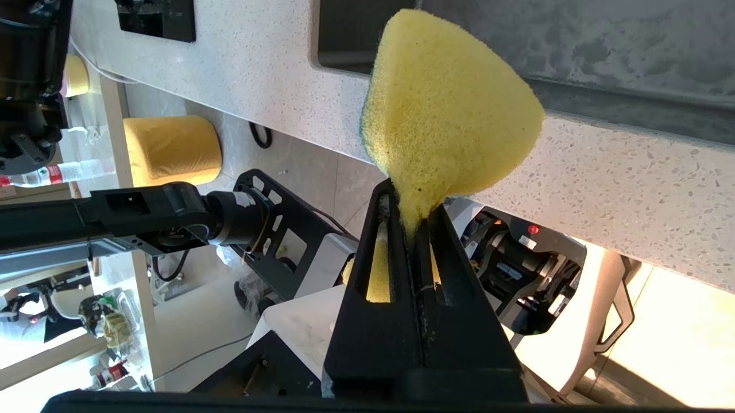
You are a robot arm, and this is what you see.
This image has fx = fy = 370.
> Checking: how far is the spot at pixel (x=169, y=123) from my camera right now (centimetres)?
204 centimetres.
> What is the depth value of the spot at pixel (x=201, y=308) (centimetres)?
178 centimetres.
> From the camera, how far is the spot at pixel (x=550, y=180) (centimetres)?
33 centimetres.
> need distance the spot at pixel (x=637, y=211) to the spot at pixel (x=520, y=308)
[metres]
0.88 metres.
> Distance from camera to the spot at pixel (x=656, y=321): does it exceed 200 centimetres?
No.
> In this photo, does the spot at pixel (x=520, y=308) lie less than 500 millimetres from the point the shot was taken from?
No.
